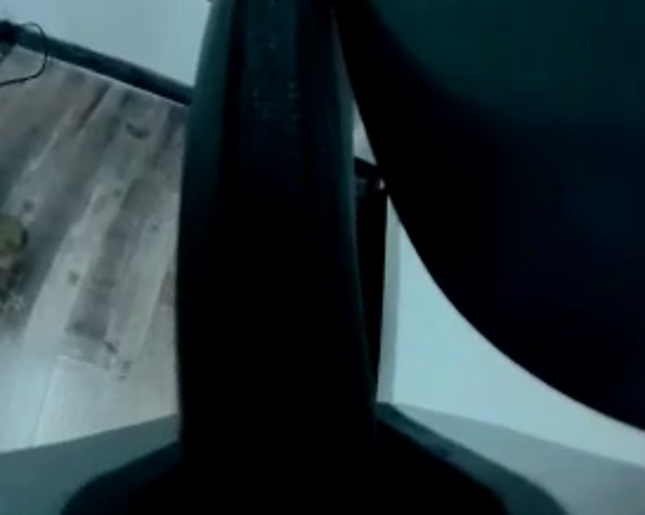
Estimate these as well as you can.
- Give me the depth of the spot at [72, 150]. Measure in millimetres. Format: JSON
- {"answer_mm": 988}
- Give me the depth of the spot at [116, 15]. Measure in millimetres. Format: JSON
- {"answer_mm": 882}
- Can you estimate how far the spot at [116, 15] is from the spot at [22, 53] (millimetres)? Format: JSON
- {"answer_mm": 467}
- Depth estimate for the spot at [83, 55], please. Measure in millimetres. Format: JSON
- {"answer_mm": 1009}
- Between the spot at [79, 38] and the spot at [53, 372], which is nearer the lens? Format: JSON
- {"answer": "spot at [53, 372]"}
